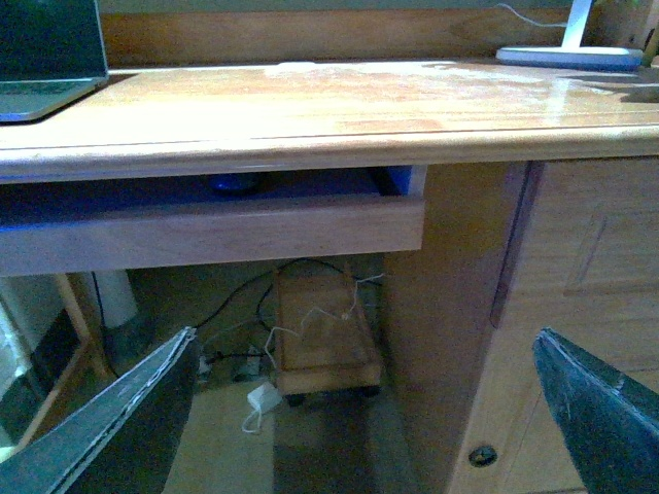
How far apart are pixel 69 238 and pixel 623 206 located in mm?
498

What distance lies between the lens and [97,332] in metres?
1.22

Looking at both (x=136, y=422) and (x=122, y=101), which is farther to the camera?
(x=122, y=101)

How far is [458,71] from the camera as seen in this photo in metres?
0.63

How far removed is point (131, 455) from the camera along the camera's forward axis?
0.07 meters

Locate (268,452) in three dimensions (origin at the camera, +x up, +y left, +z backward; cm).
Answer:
(-48.3, 14.8, -98.2)

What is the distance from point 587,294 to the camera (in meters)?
0.44

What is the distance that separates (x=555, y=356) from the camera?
9.3 centimetres

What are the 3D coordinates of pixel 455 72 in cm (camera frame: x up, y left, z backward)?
(27.7, -19.4, -63.0)

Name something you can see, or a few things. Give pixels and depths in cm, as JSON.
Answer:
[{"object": "mouse", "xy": [234, 182], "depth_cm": 35.1}]

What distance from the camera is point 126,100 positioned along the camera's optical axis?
1.524 ft

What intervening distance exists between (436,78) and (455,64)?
0.17 m

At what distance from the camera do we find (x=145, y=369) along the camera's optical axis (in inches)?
3.19

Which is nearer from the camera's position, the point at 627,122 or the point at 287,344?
the point at 627,122

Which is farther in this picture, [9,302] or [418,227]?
[9,302]

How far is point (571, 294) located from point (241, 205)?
36.1 cm

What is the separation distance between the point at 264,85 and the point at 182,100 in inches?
4.65

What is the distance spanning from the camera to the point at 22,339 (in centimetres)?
101.7
